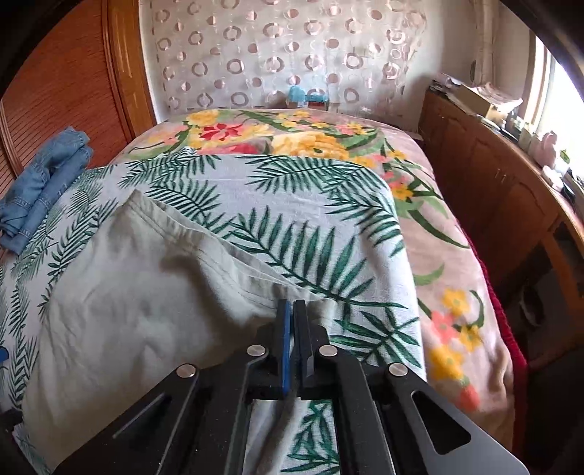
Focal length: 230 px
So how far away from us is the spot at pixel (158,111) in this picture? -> 63.5 in
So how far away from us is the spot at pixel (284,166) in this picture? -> 9.9 in
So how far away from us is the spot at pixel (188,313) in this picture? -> 5.0 in
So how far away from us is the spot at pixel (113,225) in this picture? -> 6.6 in
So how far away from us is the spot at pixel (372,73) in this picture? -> 48.0 in
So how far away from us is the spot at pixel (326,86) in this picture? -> 55.1 in
